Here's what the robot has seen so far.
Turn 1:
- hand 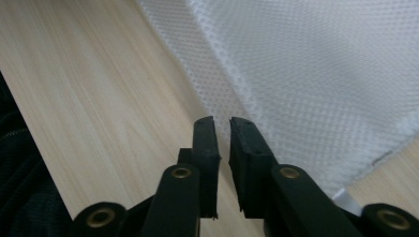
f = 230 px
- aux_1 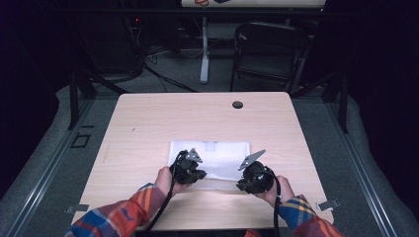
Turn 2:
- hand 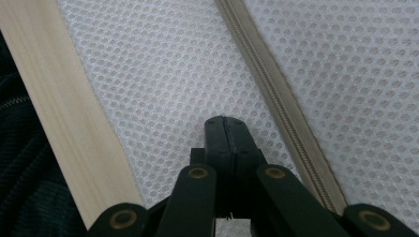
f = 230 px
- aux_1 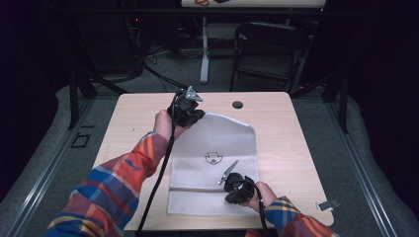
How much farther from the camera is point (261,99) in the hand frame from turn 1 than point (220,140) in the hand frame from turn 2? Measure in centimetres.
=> 8.9cm.
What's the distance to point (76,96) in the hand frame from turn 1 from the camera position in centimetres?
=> 17.6cm.
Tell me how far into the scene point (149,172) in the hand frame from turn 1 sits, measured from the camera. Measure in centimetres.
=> 16.1cm.
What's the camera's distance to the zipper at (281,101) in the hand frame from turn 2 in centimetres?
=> 10.2cm.
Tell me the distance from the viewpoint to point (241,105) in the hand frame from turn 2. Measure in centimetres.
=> 10.4cm.
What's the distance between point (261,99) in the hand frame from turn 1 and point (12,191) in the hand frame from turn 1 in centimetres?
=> 21.1cm.
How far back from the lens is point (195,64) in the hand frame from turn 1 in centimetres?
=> 17.3cm.
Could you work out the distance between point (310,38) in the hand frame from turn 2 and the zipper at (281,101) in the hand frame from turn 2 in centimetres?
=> 3.3cm.
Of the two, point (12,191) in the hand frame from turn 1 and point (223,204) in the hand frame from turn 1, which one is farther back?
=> Point (12,191) in the hand frame from turn 1.
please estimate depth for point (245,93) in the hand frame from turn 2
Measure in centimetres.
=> 10.4cm.
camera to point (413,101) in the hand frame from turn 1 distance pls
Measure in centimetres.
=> 15.7cm.
